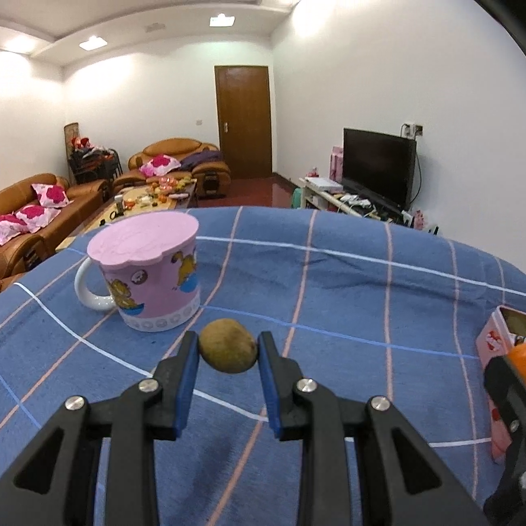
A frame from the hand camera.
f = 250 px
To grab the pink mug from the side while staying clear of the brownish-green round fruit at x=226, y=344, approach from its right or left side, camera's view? Left.
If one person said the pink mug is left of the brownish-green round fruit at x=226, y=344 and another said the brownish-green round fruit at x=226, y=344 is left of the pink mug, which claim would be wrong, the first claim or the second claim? The second claim.
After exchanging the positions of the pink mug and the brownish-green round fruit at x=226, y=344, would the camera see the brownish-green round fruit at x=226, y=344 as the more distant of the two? Yes.
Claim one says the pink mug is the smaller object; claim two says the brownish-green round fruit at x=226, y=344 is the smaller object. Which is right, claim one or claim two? Claim two.
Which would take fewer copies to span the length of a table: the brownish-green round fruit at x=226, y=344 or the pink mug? The pink mug.
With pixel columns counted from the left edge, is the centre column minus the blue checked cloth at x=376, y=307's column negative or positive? Negative.
